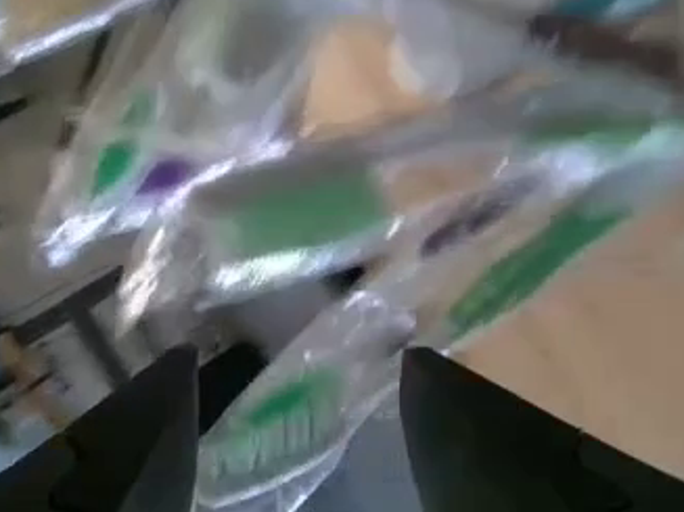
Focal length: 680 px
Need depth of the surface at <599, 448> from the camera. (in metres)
The camera is 0.073m from the surface at <599, 448>.

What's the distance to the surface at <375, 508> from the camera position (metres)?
I'd estimate 2.687m.

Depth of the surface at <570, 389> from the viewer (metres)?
Maybe 0.346m.

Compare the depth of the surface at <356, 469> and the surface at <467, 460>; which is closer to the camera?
Looks like the surface at <467, 460>.

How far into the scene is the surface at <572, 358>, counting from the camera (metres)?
It's 0.334m away.

